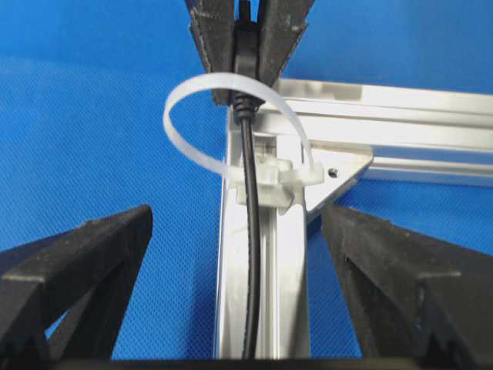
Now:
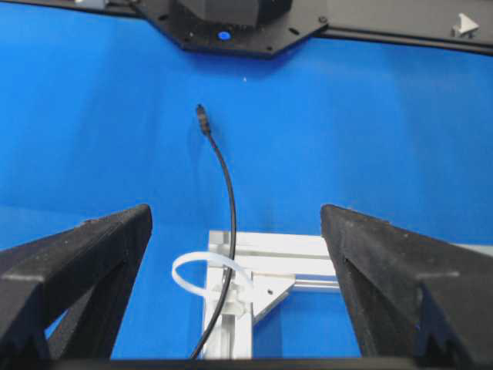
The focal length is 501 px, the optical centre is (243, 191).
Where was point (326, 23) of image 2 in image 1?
out of view
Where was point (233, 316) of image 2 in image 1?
[272, 209]
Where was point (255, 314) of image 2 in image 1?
[309, 209]
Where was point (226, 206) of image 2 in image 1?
hidden
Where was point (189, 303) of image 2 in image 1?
[200, 193]
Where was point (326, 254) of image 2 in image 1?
[422, 117]
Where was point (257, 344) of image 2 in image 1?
[311, 255]
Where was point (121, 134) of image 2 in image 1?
out of view
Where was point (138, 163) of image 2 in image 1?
out of view
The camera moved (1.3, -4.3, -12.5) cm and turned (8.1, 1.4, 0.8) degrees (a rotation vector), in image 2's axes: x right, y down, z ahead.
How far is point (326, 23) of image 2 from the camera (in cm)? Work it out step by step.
Same point in image 1: out of view, so can't triangulate
Depth ≈ 52.0 cm
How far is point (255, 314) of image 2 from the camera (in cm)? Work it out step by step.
Same point in image 1: (309, 209)
Lens distortion: small
Without the rotation = (309, 209) rotated by (-8.1, -1.4, -0.8) degrees = (298, 280)
Disparity in x = 298 − 255 = 43 px
Pixels from centre = 298 − 243 = 55 px
Depth = (focal length × move right − pixels from centre × move ahead) ÷ disparity = (501 × 1.3 − 55 × (-12.5)) ÷ 43 = (651.3 − (-687.5)) ÷ 43 = 1338.8 ÷ 43 = 31.1 cm
